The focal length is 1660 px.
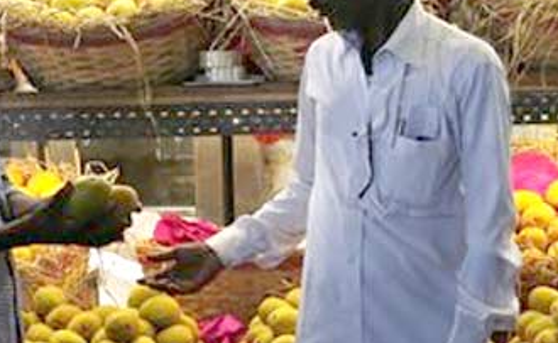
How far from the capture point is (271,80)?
361 cm

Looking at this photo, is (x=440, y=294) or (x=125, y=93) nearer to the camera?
(x=440, y=294)

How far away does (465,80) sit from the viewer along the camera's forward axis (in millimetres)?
2833

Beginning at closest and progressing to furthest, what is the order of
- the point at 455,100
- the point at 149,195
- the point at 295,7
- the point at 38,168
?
the point at 455,100
the point at 295,7
the point at 38,168
the point at 149,195

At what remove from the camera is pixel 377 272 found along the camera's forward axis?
291 centimetres

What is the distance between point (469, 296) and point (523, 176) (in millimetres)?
1292

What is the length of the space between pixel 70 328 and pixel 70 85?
0.54 metres

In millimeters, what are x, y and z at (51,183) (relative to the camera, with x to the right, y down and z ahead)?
(-552, 29, 4030)

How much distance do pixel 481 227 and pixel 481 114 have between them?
0.19 metres

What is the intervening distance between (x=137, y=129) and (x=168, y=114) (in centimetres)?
8

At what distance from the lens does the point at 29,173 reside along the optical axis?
415cm

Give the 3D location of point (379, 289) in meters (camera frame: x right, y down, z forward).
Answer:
(0.18, 0.21, 2.91)

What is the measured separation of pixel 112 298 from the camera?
426 cm

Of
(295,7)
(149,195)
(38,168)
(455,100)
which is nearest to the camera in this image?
(455,100)

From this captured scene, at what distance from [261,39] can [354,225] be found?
29.5 inches

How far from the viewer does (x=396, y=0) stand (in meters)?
2.92

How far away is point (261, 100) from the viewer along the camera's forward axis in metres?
3.57

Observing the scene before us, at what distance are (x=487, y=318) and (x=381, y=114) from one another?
0.41m

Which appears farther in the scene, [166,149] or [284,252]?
[166,149]

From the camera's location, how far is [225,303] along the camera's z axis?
3.95m

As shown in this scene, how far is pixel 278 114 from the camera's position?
3.59 meters

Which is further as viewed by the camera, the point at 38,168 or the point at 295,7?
the point at 38,168

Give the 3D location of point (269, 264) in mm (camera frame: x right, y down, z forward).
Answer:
(-19, 186, 3326)
